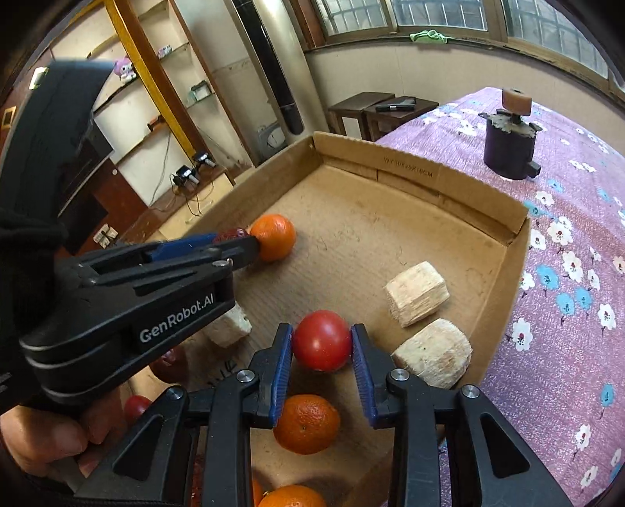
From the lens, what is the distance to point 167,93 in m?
1.054

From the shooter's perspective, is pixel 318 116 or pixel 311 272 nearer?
pixel 311 272

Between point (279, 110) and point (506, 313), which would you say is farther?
point (279, 110)

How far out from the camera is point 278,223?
16.1 cm

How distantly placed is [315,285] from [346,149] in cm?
12.5

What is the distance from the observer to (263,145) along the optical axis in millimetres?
1835

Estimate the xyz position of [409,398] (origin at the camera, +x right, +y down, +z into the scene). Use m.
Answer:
(0.028, 0.040, 0.063)

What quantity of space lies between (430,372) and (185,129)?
1.893m

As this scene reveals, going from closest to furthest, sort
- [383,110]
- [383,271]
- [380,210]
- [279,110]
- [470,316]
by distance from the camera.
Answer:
[470,316], [383,271], [380,210], [383,110], [279,110]

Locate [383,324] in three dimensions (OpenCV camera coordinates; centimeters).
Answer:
(3.7, 3.2, 13.3)

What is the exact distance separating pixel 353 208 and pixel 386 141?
13.1 centimetres

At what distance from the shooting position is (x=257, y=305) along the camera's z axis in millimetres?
159

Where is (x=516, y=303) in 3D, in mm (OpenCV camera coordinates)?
(129, 23, 117)

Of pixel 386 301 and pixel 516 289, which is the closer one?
pixel 516 289

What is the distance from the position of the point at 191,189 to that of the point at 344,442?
1.655 m

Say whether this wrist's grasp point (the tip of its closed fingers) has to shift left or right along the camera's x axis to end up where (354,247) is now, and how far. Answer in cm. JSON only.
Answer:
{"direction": "right", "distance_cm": 2.3}

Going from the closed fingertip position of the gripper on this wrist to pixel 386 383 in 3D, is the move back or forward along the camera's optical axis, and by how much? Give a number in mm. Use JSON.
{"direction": "back", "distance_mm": 56}

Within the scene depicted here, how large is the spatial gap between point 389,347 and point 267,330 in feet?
0.247

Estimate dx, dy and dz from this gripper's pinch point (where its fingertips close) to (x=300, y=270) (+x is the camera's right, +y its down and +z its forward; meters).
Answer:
(-0.014, -0.035, 0.037)

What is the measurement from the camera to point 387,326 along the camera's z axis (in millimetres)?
132

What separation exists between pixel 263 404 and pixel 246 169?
6.597ft

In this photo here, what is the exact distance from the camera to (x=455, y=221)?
0.523 ft

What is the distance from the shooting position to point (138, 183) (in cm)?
135.6

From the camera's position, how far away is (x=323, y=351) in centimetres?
10.1

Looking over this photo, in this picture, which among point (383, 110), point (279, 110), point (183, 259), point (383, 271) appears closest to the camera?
point (183, 259)

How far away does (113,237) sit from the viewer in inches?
53.55

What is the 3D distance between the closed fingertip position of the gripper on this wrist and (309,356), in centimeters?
2.8
